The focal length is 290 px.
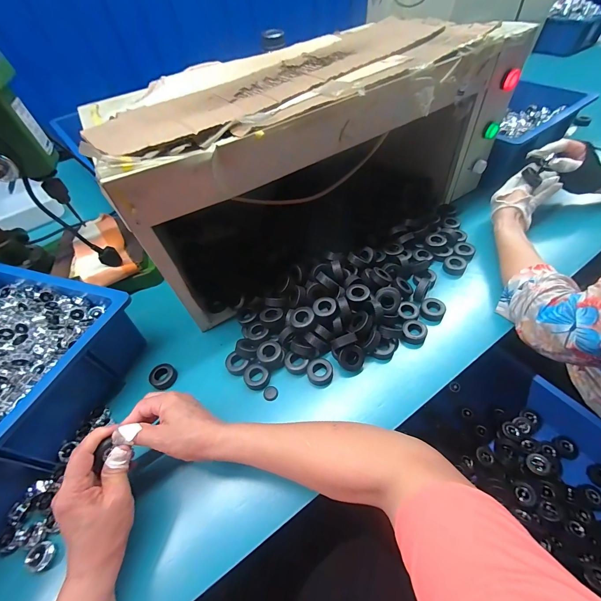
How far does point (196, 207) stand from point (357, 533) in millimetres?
479

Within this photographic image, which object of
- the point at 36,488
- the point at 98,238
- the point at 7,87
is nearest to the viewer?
the point at 36,488

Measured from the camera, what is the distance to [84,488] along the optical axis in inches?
11.74

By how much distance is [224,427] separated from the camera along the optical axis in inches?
12.92

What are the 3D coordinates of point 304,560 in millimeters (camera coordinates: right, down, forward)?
(5, 378, 420)

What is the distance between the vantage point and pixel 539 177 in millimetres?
575

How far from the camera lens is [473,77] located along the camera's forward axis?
48.0cm

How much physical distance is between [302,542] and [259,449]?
229 millimetres

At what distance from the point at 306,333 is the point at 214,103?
35.1cm

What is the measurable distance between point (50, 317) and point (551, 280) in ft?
2.498

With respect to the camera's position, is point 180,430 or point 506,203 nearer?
point 180,430

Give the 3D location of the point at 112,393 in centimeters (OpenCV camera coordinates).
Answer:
(-30.0, 14.8, 46.0)

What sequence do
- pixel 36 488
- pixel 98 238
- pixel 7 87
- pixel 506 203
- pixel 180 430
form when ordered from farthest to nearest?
1. pixel 98 238
2. pixel 506 203
3. pixel 7 87
4. pixel 36 488
5. pixel 180 430

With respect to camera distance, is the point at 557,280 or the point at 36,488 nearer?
the point at 36,488

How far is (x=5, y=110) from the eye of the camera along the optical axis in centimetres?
41.6

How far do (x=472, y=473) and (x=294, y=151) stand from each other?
0.651 m

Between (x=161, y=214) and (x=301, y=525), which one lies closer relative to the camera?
(x=161, y=214)

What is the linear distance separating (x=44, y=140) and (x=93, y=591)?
61.5 centimetres

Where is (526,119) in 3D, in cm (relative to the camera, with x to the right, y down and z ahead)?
(62.5, -50.2, 81.4)

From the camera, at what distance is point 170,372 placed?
45.9cm

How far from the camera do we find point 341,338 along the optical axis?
42.2 centimetres

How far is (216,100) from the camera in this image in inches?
16.19

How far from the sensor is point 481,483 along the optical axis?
0.543m
